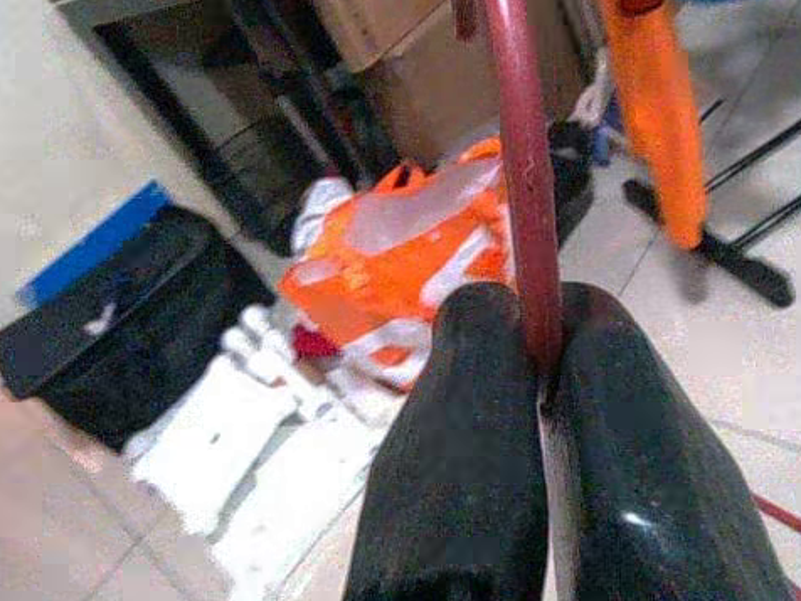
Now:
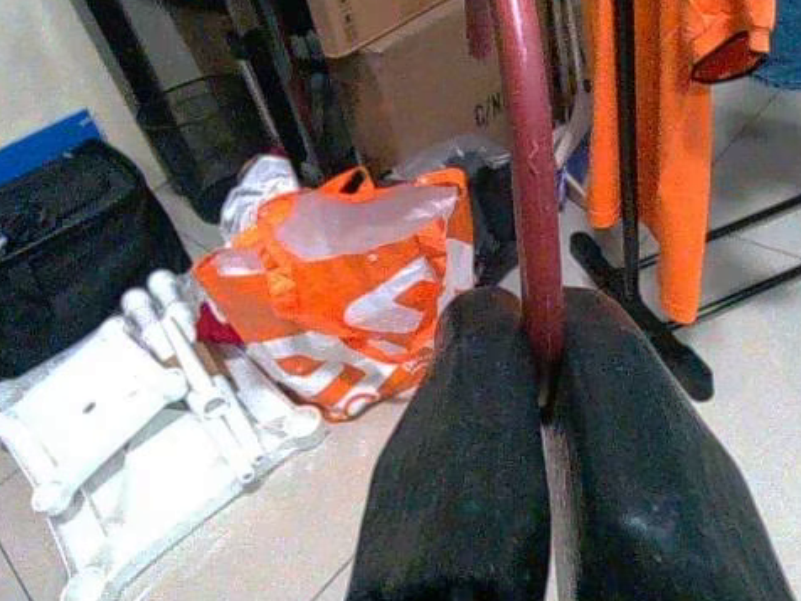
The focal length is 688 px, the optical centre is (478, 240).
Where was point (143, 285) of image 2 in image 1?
[238, 322]
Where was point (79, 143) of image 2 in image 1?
[155, 212]
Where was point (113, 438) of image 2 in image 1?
[242, 460]
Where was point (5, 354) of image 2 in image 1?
[134, 408]
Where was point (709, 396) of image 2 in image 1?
[791, 300]
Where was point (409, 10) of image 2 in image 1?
[419, 11]
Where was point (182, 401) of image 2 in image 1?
[295, 415]
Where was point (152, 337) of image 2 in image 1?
[256, 366]
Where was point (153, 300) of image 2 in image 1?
[250, 333]
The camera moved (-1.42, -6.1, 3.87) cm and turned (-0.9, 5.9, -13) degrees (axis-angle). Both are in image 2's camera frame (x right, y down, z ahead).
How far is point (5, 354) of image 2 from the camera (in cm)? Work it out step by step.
Match in image 1: (134, 408)
Lens distortion: small
Corrected for the turn = (134, 408) rotated by (0.9, -5.9, 13) degrees = (12, 312)
Disparity in y = 312 − 354 = -42 px
Pixels from centre = 312 − 240 = 72 px
Depth = (focal length × move down − pixels from centre × move ahead) / disparity = (688 × (-6.1) − 72 × 3.87) / (-42) = (-4196.8 − 278.64) / (-42) = -4475.44 / (-42) = 106.6 cm
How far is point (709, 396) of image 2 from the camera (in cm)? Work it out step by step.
Match in image 1: (791, 300)
Lens distortion: small
Corrected for the turn = (791, 300) rotated by (0.9, -5.9, 13) degrees = (690, 345)
Disparity in y = 345 − 396 = -51 px
Pixels from centre = 345 − 240 = 105 px
Depth = (focal length × move down − pixels from centre × move ahead) / disparity = (688 × (-6.1) − 105 × 3.87) / (-51) = (-4196.8 − 406.35) / (-51) = -4603.15 / (-51) = 90.3 cm
